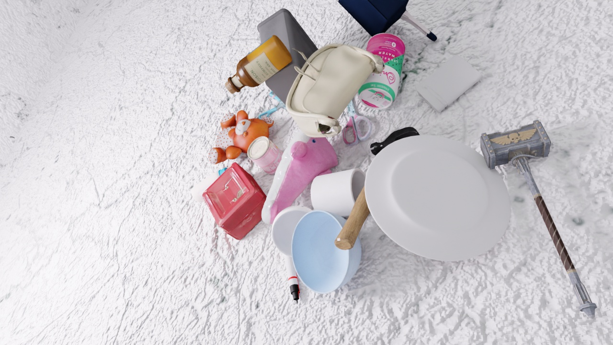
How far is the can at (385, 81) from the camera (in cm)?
99.8
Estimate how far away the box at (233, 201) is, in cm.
105.6
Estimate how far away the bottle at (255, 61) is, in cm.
96.5
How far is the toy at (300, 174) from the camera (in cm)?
96.7
